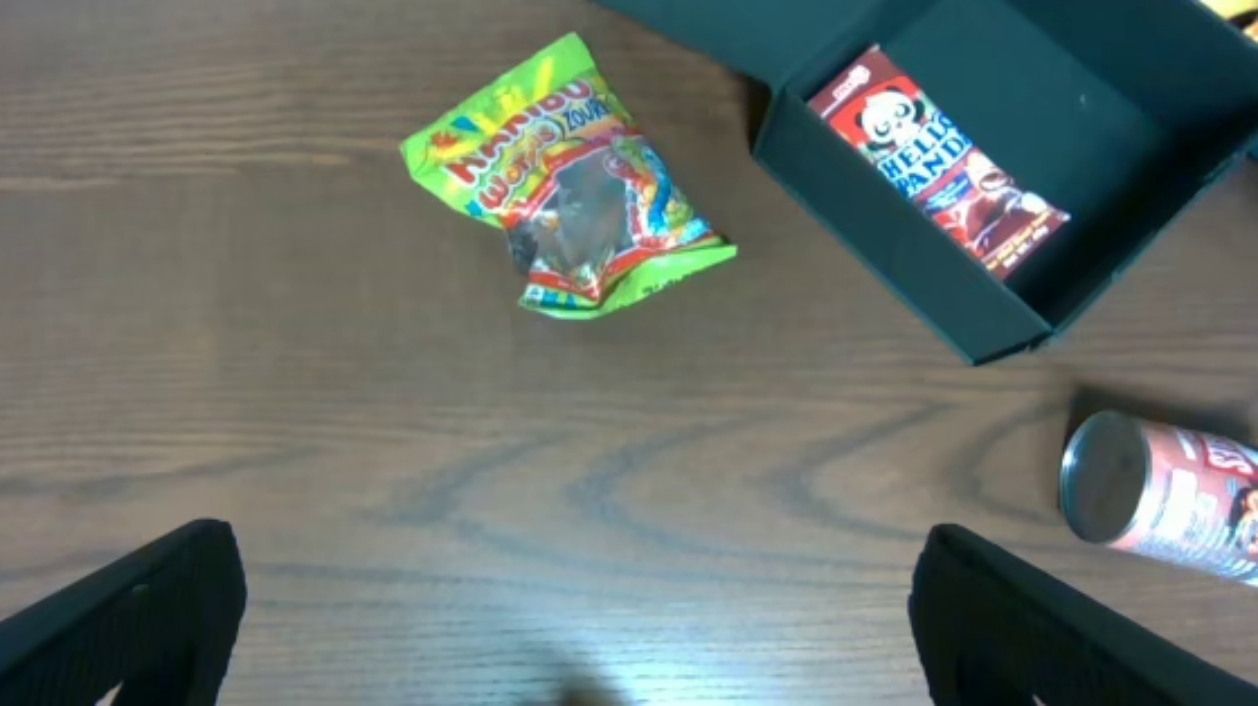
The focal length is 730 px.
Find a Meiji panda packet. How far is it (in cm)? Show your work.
Pixel: (998, 219)
Endpoints: (840, 74), (1034, 248)
Size in the image = sqrt((1034 - 840)^2 + (248 - 74)^2) = 261 px
Real size ≈ 13.8 cm
Depth = focal length * real size / size in the image = 730 * 13.8 / 261 = 38.6 cm
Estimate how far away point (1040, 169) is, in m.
0.442
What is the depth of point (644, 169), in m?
0.421
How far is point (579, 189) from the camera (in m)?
0.412
